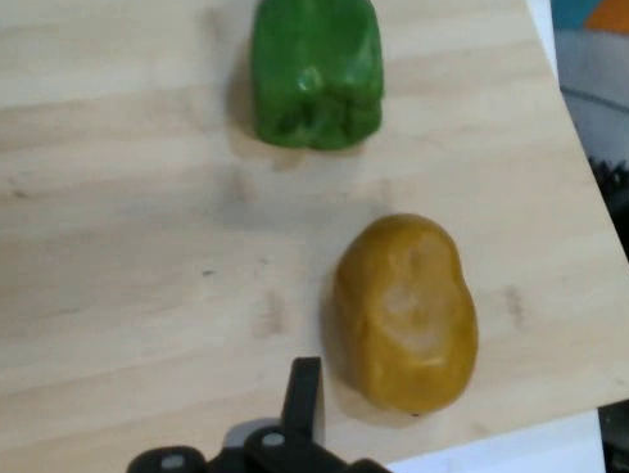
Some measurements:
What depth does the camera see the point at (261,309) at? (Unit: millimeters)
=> 385 mm.
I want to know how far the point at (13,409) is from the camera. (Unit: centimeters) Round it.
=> 35 cm, roughly.
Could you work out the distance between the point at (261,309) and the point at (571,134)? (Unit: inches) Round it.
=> It's about 8 in.
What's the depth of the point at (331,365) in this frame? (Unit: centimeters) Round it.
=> That's 38 cm.
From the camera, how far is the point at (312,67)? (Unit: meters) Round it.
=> Around 0.37 m.
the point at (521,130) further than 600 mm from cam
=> no
